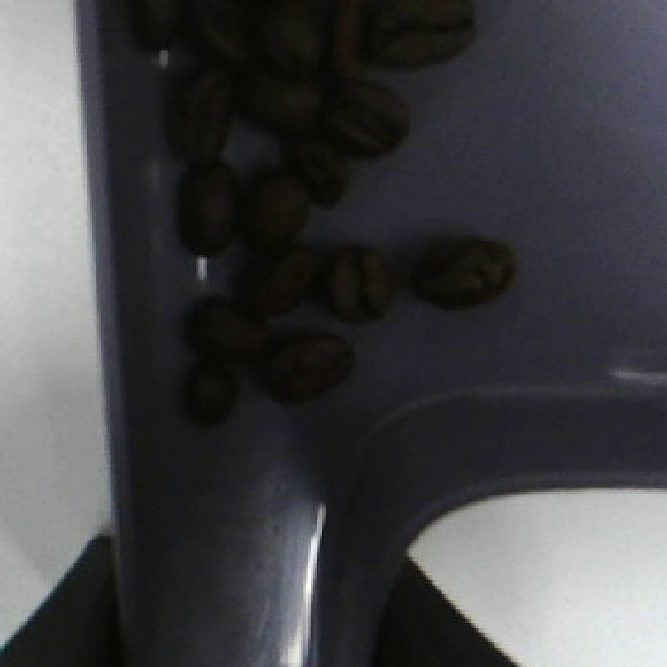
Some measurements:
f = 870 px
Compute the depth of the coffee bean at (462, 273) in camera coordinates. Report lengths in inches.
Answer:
4.7 inches
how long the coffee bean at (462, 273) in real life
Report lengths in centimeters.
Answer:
1.3 centimeters
